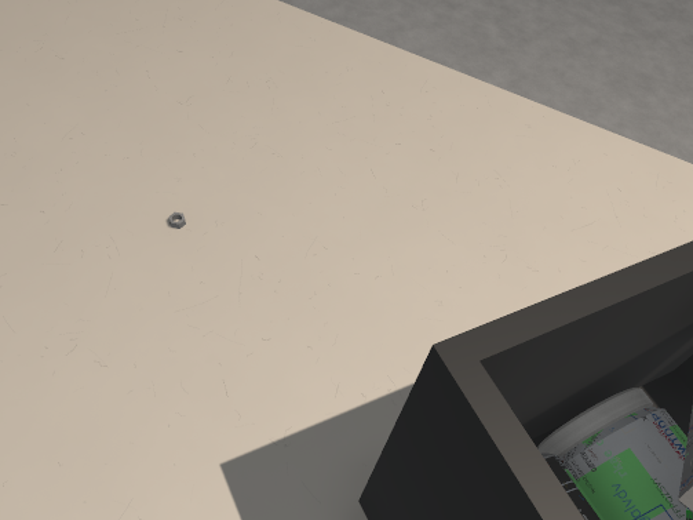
> Which is closer: the spot at <590, 149>, the spot at <628, 291>?
the spot at <628, 291>
> Please estimate how far the spot at <64, 17> lies from the spot at <689, 349>. Give it in inches.
~27.7 inches
> Tell me the distance from the camera to the spot at <255, 375>. Give it in inches.
~18.8 inches
> What's the 3D distance the spot at <569, 448> to the spot at <130, 393> (inches)?
~12.1 inches
> What's the 3D distance the spot at <628, 291> to the spot at <590, 149> (inches)?
~17.2 inches
